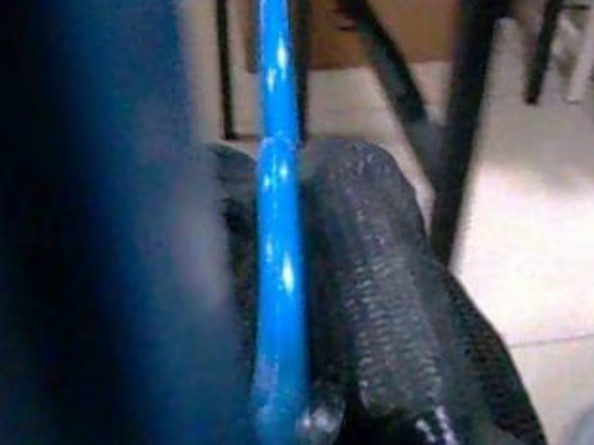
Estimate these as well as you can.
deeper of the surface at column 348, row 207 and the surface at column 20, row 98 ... surface at column 348, row 207
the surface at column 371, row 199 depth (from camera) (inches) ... 2.9
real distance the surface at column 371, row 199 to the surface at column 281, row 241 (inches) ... 0.4
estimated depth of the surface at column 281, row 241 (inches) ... 2.7
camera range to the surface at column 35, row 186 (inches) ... 2.0
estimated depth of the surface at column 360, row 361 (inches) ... 2.4
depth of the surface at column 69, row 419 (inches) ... 2.2
